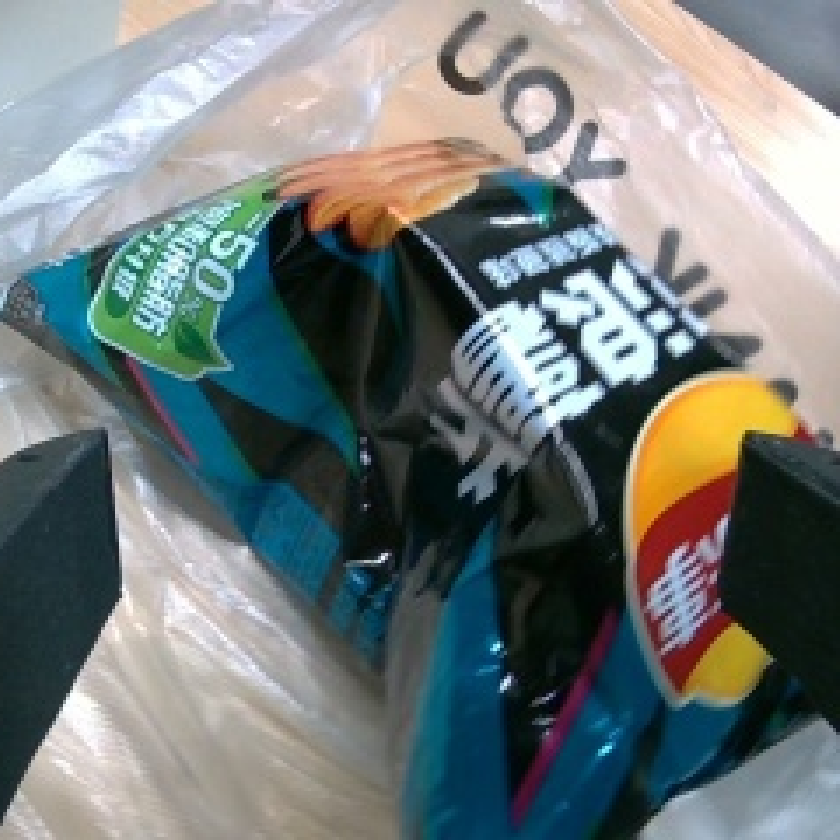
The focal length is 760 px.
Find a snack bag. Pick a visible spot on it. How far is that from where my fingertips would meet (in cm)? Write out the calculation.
Where the fingertips would meet: at (411, 477), depth ~ 11.2 cm
Snack bag: at (453, 407), depth ~ 13.9 cm
Ahead = object depth - fingertip depth = 13.9 - 11.2 = 2.7 cm
Right of the fingertips ~ 1.0 cm
Down from the fingertips ~ -1.1 cm
Straight-line distance = sqrt(ahead**2 + right**2 + down**2) = sqrt(2.7**2 + 1.0**2 + (-1.1)**2) = 3.1 cm
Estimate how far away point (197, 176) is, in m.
0.23
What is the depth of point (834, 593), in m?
0.08
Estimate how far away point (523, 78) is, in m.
0.25
